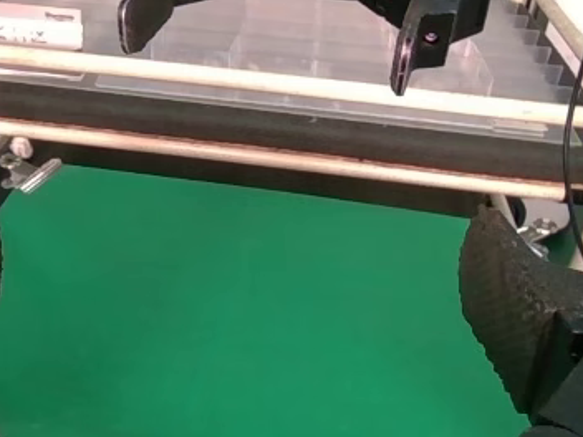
> Please tell me whether the surface at (105,181) or the surface at (100,411) is farther from the camera.
the surface at (105,181)
> How far does the camera sit from the surface at (100,192), in mm?
777 millimeters
> Please report the distance between the lens and the surface at (57,15). Measure in mm.
996 millimeters
> So is the surface at (105,399) further from the camera than 300 millimeters, would you say? (yes/no)
yes
> need distance the surface at (100,411) to the surface at (100,192)
Measure in mm.
295 millimeters
> Along the viewing direction, how far away is the surface at (532,93), in mm?
1098 millimeters
> Estimate depth: the surface at (146,148). Measure in mm.
998 millimeters
